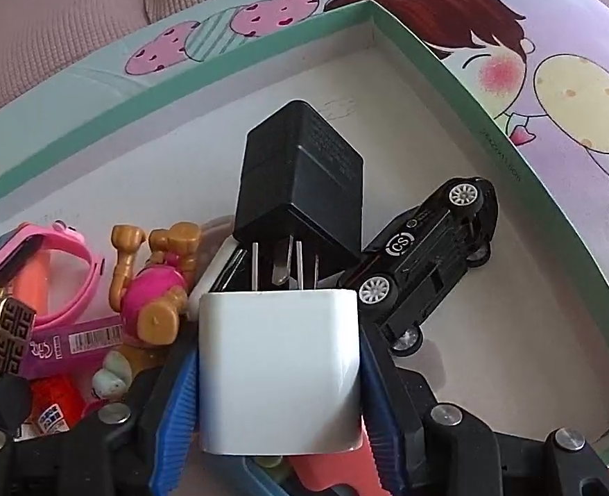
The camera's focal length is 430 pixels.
**Question:** Between the spot at <250, 247> and the spot at <505, 114>, how much farther out is the latter? No need to be exact. Reply in plain English.
**Answer:** About 4cm further away.

**Question:** In terms of distance from the camera, does the spot at <591, 7> exceed the spot at <574, 174>?
**Answer:** Yep.

**Question:** Estimate the real-world distance between the spot at <505, 114> and the spot at <574, 174>. No need to be exact. Reply in plain English.
**Answer:** Best guess: 4cm.

**Question:** How much distance separates the camera from the spot at <531, 354>? No need to be exact. Reply in plain English.
**Answer:** Maybe 14cm.

**Question:** Depth reading at the spot at <204, 107>? No need to be exact. Reply in plain English.
**Answer:** I'd say 22cm.

**Question:** depth of the spot at <322, 205>
No need to be exact. Reply in plain English.
**Answer:** 13cm.

**Question:** Measure how far the spot at <250, 247> and the spot at <591, 7> are from each other. No need to be exact. Reply in plain English.
**Answer:** That's roughly 28cm.

